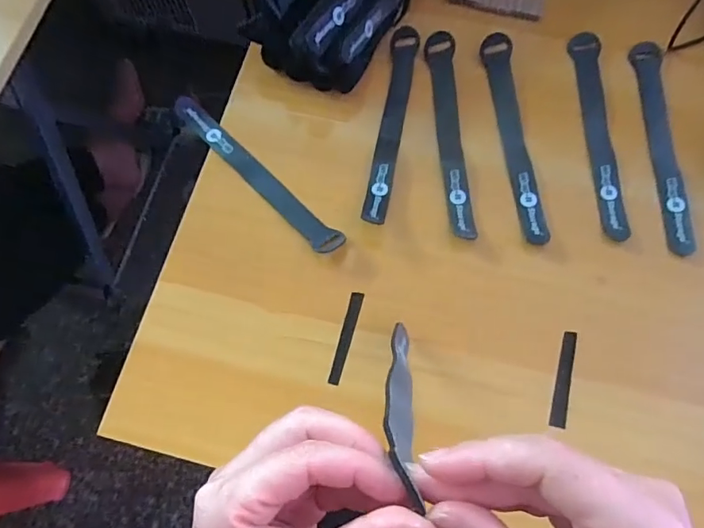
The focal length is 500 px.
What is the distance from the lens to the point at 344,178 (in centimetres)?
44.3

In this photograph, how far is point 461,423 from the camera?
1.154 ft

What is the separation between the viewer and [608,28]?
19.49 inches

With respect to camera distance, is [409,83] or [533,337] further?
[409,83]

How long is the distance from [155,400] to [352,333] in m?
0.149

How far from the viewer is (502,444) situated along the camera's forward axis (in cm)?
16.4

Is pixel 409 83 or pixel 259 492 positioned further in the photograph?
pixel 409 83

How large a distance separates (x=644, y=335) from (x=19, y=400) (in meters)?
0.959

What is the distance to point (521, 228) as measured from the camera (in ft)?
1.327

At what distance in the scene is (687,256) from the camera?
1.295 ft

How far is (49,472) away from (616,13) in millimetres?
972

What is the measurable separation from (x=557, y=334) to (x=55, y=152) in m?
0.714

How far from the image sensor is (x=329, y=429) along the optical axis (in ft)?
0.643

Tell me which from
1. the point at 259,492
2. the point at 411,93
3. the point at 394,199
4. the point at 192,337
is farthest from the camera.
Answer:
the point at 411,93

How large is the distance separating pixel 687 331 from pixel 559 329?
0.096m

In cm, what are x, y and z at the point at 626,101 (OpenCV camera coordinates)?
(24.7, -14.5, 45.3)

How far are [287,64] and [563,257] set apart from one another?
0.298 meters

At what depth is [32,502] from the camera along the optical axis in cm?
74.8

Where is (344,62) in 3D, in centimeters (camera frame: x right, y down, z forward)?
(-0.7, -17.1, 43.5)

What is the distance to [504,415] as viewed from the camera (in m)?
0.354

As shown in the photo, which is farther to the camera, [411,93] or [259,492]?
[411,93]

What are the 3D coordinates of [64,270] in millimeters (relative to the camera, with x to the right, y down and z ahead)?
(-446, 12, 780)

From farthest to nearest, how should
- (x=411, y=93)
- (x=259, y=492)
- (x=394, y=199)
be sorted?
(x=411, y=93)
(x=394, y=199)
(x=259, y=492)
